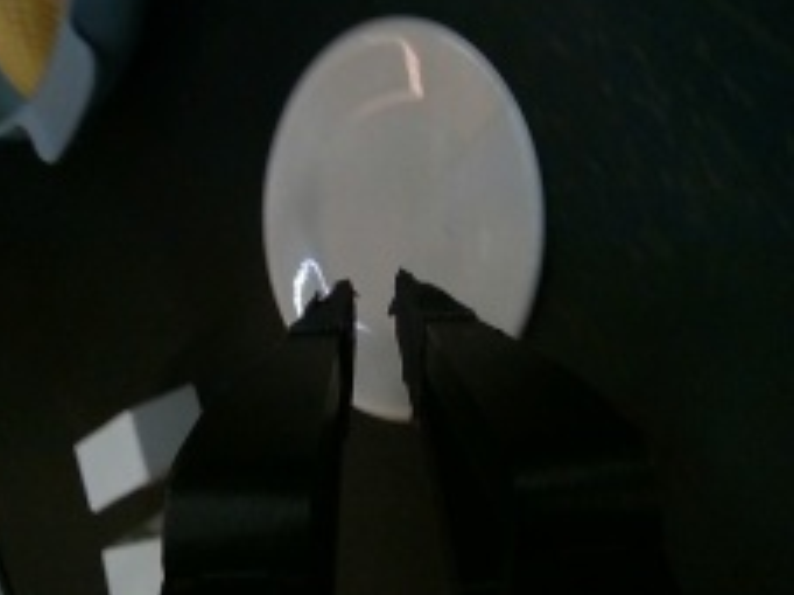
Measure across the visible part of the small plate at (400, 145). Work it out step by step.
Real size ≈ 10.2 cm
Edges: (276, 303), (519, 114)
Apparent size = √((519 − 276)² + (303 − 114)²) = 308 px
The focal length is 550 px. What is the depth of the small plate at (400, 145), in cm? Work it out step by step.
Depth = focal length × real size / apparent size = 550 × 10.2 / 308 = 18.2 cm
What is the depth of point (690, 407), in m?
0.150
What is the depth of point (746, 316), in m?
0.143
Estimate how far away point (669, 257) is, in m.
0.152
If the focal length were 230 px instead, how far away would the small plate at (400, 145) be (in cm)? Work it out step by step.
Depth = focal length × real size / apparent size = 230 × 10.2 / 308 = 7.6 cm
